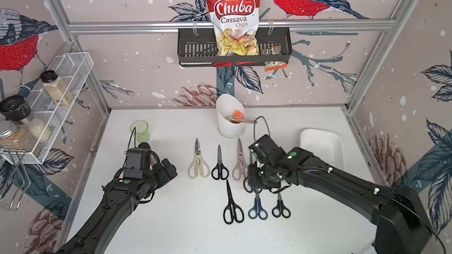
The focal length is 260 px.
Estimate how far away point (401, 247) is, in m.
0.433
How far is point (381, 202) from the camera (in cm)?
45.6
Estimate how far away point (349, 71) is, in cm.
116.8
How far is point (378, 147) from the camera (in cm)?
109.1
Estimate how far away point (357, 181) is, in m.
0.512
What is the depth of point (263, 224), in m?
0.879
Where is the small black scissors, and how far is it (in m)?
(220, 172), 1.002 m
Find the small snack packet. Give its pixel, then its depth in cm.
(269, 65), 91.1 cm
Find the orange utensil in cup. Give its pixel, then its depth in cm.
(238, 116), 109.6 cm
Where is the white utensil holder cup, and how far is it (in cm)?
(231, 114), 112.9 cm
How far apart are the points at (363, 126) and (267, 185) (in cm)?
71.3
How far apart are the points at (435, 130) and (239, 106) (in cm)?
65.3
